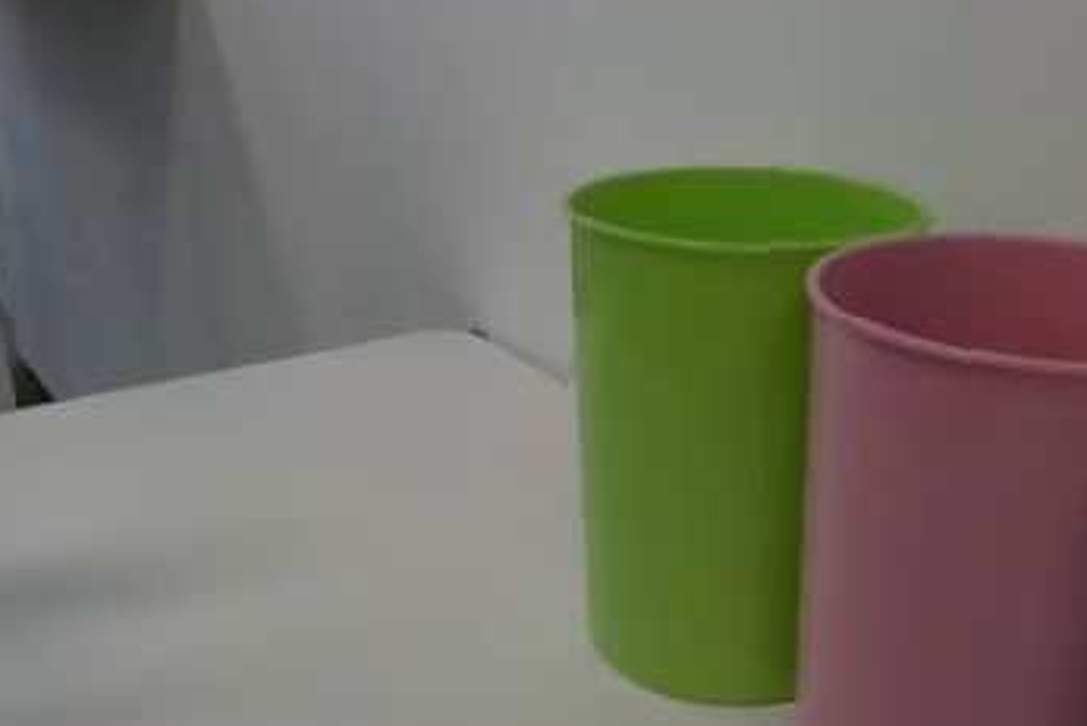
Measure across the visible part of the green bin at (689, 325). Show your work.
True size ≈ 26.8 cm
Edge pixels: (746, 171), (746, 702)
Size in pixels = 702 − 171 = 531 px
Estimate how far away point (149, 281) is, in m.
1.862
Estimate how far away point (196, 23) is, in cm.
144.2
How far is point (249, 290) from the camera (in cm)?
152.3
